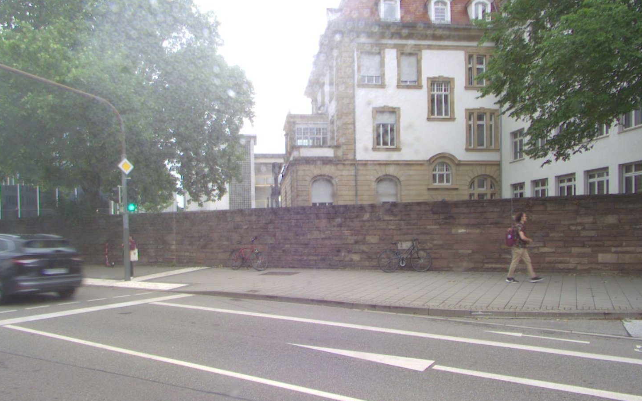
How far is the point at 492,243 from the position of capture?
46.0ft

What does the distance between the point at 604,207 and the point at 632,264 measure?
1.74 m

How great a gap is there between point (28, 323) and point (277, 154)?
53.5 m

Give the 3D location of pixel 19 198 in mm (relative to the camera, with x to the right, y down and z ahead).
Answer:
(-41384, -333, 57998)

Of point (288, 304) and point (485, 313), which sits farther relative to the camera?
point (288, 304)

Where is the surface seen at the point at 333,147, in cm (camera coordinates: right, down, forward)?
(85, -354, 3108)

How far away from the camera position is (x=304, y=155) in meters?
30.8

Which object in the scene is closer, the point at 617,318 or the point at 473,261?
the point at 617,318

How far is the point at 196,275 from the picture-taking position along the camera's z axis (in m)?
15.1

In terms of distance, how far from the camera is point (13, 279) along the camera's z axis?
30.1ft

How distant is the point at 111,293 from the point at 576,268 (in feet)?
44.1

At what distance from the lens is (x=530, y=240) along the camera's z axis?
11559 mm

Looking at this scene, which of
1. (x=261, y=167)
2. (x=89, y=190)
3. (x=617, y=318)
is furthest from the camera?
(x=261, y=167)

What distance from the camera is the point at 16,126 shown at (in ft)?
51.8

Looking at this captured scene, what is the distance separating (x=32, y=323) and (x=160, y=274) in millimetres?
8698

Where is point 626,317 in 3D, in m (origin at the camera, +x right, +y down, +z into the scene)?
(5.54, 2.06, 8.05)

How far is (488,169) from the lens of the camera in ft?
107

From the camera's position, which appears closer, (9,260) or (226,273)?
(9,260)

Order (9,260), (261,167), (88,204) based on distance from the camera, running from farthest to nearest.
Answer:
(261,167) → (88,204) → (9,260)

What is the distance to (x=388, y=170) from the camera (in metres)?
31.4

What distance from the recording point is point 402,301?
9372 mm

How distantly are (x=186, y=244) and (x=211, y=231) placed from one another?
4.58 ft

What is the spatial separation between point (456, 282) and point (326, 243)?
536 centimetres
